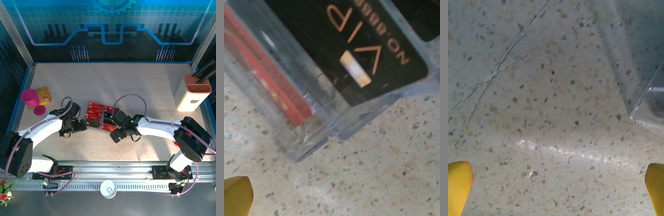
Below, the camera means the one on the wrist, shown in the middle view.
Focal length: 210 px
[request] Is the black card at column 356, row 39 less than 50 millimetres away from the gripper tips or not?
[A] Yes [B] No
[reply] [B]
